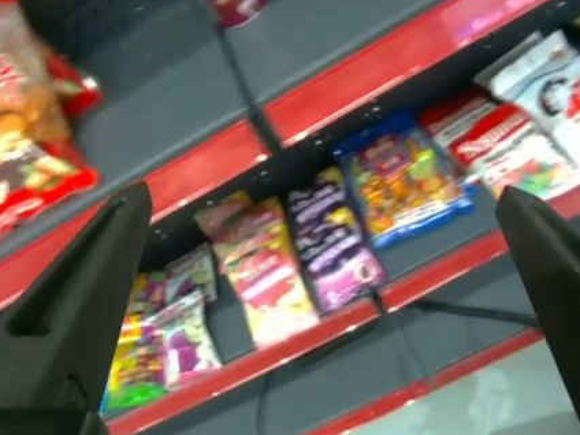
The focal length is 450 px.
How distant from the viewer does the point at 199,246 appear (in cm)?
89.5

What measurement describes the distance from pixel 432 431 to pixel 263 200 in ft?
2.125

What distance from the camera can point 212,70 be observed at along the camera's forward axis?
1.474ft

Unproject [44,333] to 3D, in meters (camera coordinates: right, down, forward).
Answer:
(-0.044, 0.021, 0.082)

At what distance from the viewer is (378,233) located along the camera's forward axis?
71.7 centimetres

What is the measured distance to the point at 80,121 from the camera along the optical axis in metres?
0.512

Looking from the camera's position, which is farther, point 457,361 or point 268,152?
point 457,361

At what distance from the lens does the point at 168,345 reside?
0.784 metres

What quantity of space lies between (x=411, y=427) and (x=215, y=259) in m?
0.601

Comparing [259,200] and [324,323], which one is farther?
[259,200]

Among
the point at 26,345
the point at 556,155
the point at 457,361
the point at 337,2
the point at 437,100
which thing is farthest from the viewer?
the point at 457,361

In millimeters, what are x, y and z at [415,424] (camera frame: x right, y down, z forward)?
(285, 474, 1027)

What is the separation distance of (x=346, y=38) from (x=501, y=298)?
2.711 feet

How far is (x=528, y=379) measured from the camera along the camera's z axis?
99.5 centimetres

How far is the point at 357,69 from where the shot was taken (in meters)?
0.374

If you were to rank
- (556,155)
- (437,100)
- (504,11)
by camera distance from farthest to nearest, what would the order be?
(437,100) → (556,155) → (504,11)

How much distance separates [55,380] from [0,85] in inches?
17.89

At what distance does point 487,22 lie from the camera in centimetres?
36.5

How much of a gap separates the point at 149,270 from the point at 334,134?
1.513 feet

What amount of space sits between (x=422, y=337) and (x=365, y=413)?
0.215 meters

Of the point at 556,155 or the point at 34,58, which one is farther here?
the point at 556,155

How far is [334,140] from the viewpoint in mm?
833

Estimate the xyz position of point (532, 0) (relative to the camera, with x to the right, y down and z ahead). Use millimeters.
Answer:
(195, -174, 362)
